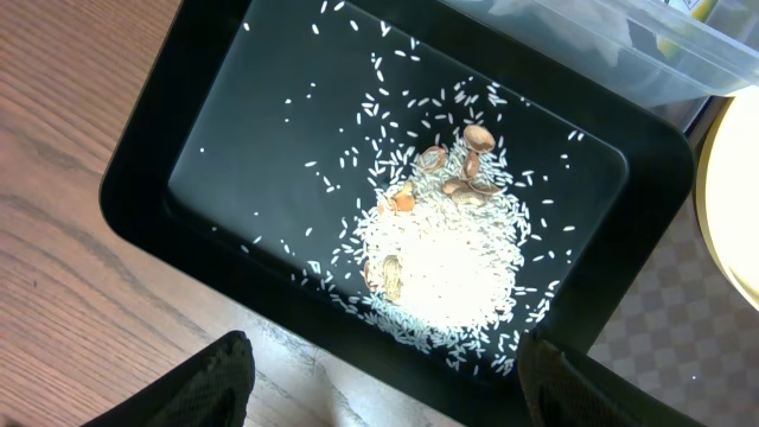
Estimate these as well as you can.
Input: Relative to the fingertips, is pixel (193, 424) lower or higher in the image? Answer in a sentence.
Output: In the image, pixel (193, 424) appears lower than the fingertips.
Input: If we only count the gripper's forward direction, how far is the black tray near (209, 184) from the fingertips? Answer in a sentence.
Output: The gripper's remaining advance to be level with the black tray is 15.7 cm.
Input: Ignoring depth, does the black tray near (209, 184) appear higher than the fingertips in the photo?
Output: Yes.
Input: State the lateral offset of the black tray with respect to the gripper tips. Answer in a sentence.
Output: The left/right gap between the gripper fingers and the black tray measures 11.0 cm left.
